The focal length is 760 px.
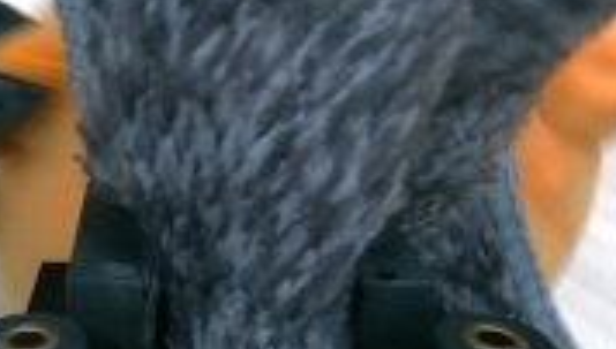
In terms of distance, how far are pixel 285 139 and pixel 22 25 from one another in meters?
0.07

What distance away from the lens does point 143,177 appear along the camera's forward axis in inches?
3.07

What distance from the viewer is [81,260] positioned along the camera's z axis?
0.244 ft

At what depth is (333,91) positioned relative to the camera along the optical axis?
7.2 cm

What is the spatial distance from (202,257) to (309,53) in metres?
0.02

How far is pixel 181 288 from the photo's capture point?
0.08 meters

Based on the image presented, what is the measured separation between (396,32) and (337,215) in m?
0.02

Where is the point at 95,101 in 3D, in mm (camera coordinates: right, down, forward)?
(-23, -8, 79)

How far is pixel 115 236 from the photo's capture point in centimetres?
7.9

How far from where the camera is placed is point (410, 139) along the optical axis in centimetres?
7.6

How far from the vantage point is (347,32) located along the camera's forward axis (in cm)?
7.1

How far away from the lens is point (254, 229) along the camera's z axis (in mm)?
74

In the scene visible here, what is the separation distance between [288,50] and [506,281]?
0.175 feet

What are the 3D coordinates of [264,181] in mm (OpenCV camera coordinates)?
(-4, 1, 73)

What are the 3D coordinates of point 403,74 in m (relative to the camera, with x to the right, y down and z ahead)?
(0.008, -0.009, 0.073)

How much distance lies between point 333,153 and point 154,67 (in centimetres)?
2.0

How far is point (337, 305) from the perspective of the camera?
78 mm

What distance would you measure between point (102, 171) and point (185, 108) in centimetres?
1.5
